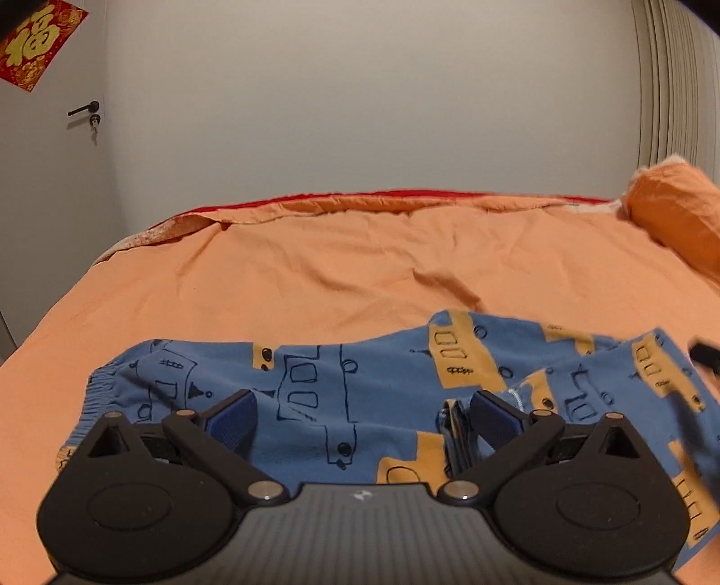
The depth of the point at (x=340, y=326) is 0.256 metres.
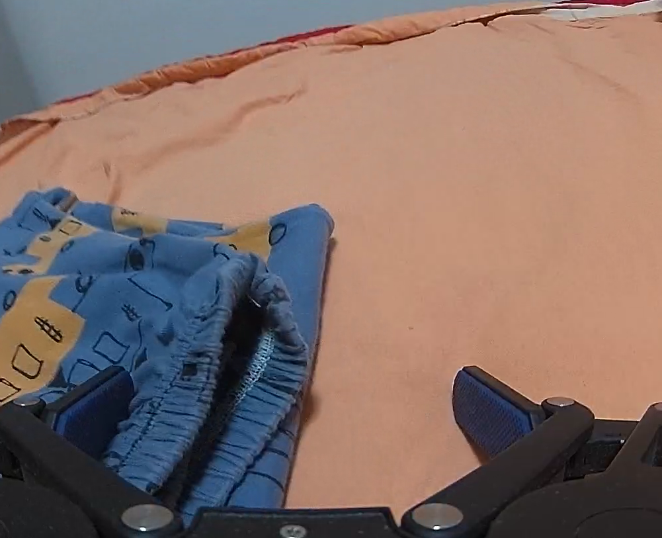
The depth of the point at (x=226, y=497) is 0.121 metres.
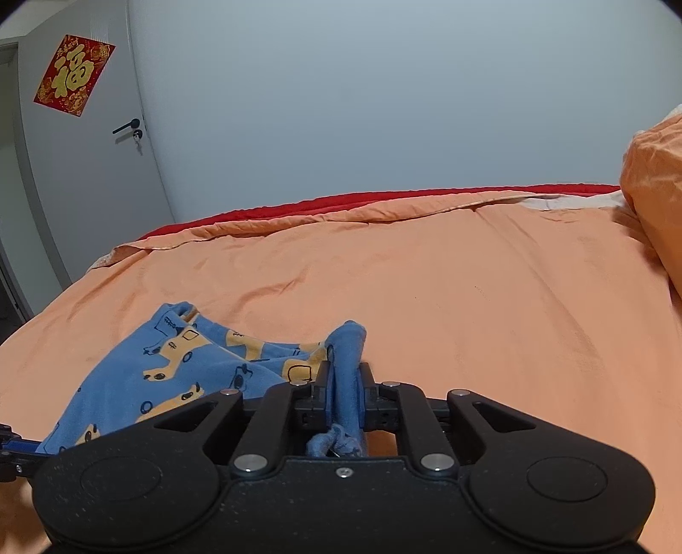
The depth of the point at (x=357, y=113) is 1.196 metres.
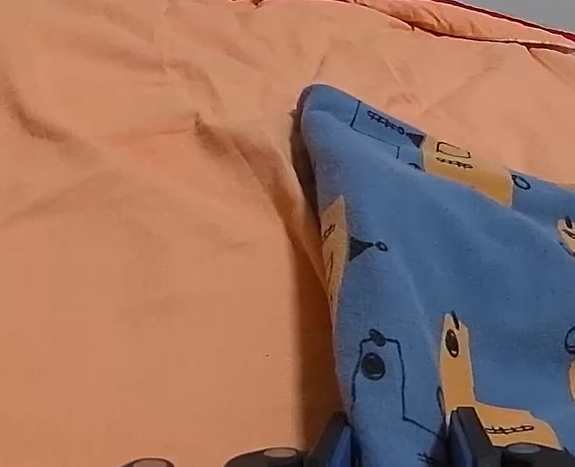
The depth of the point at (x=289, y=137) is 0.284 metres.
